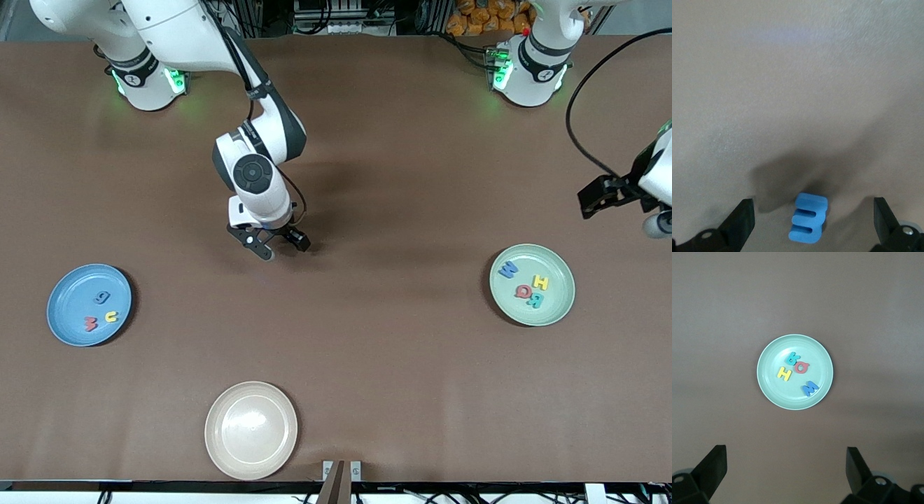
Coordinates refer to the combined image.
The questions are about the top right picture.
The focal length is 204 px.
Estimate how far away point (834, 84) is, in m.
0.141
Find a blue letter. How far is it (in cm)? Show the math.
Location: (809, 218)
Opposite edges: (792, 215), (824, 222)
Apparent size = sqrt((824 - 792)^2 + (222 - 215)^2) = 33 px
Actual size: about 2.4 cm
Depth = focal length * actual size / apparent size = 204 * 2.4 / 33 = 14.8 cm
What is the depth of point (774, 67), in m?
0.139
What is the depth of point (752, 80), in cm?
14.0
